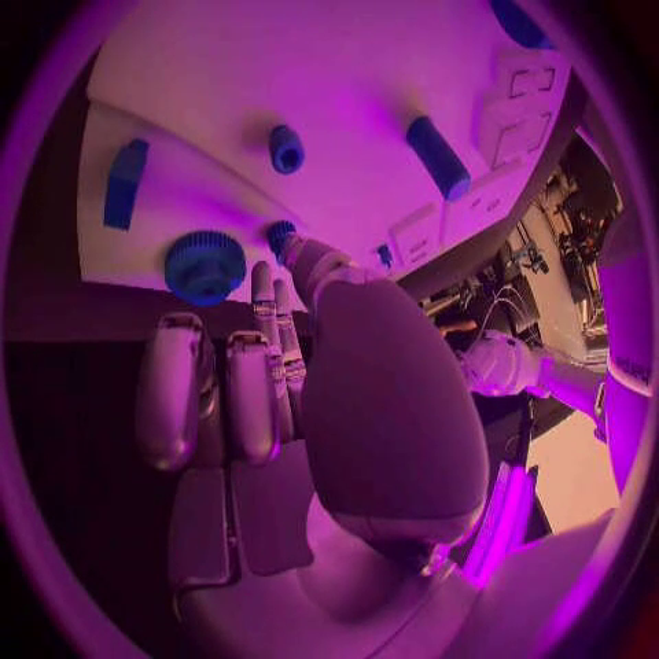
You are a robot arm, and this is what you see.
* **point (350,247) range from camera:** 0.182 metres.
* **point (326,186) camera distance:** 0.102 metres.
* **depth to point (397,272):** 0.287 metres.
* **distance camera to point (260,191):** 0.092 metres.
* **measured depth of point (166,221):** 0.078 metres.
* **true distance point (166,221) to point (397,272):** 0.300 metres.
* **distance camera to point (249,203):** 0.096 metres.
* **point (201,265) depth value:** 0.107 metres.
